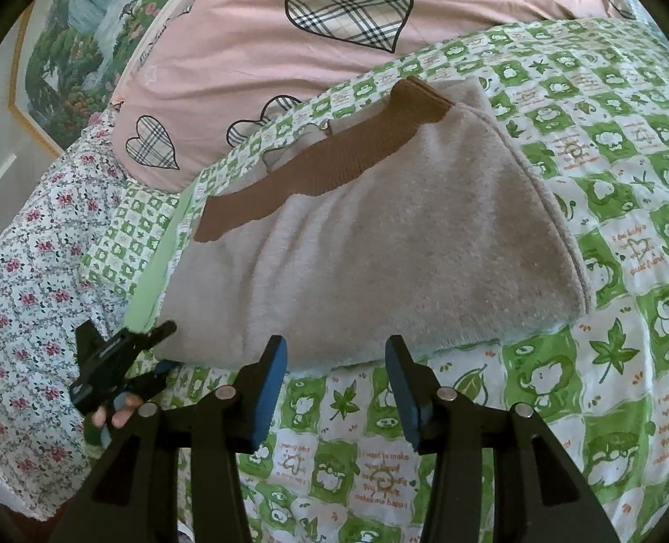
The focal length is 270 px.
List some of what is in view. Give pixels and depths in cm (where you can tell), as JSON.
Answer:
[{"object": "green-and-white cartoon-print bedsheet", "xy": [602, 356]}, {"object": "pink heart-patterned quilt", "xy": [250, 49], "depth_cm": 35.5}]

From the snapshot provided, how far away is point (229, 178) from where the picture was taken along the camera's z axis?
0.503 meters

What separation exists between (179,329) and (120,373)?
0.337 feet

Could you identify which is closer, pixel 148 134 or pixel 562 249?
pixel 562 249

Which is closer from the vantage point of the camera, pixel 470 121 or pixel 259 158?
pixel 470 121

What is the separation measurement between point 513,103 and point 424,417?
0.279 meters

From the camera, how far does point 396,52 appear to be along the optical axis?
0.349m

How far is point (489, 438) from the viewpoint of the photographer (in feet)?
0.202

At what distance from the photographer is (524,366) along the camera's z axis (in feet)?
0.333

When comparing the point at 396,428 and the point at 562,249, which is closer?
the point at 562,249

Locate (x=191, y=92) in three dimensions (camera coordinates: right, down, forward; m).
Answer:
(-0.299, -0.376, 0.418)

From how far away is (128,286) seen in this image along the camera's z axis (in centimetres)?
61.3

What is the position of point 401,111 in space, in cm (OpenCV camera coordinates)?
(7.1, -16.9, 24.4)

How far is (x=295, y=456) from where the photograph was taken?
0.537 feet

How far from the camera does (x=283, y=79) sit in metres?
0.411

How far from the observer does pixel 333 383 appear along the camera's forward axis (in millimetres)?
183

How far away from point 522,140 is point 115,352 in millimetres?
449

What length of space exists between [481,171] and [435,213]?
45 millimetres
